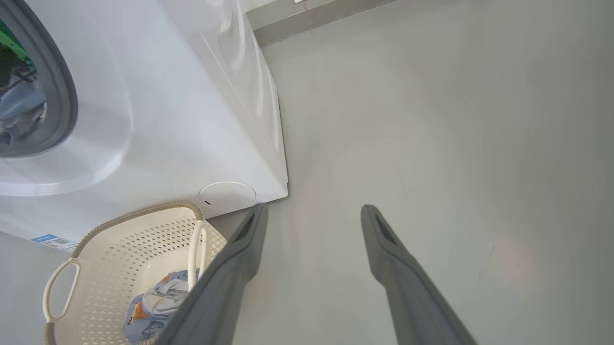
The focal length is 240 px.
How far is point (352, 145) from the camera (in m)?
0.534
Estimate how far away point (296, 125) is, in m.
0.624
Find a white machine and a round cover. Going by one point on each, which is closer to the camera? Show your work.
White machine: at (182, 95), depth: about 27.3 cm
Round cover: at (227, 195), depth: about 45.2 cm
Comparison: 27.3 < 45.2
Closer to the camera: white machine
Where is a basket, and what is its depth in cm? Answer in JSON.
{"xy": [119, 249], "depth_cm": 46.2}
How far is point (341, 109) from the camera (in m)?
0.614
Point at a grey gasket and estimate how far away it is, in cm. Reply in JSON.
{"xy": [66, 95], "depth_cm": 26.7}
